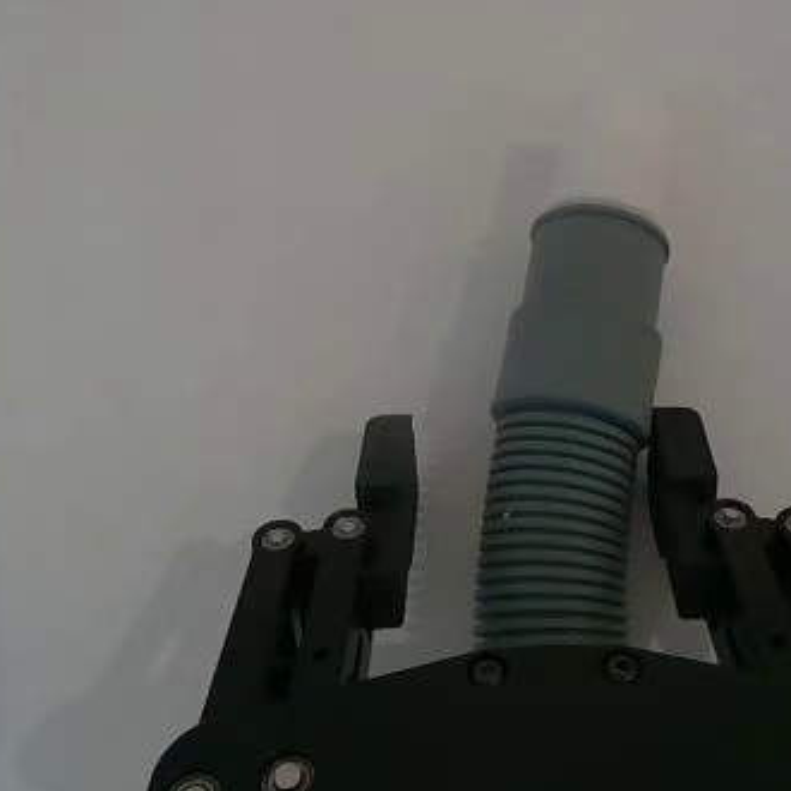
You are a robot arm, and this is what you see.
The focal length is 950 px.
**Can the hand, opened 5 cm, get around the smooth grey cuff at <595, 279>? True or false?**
True.

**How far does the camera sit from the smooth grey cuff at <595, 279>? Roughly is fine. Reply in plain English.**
The range from the camera to the smooth grey cuff at <595, 279> is 17 cm.

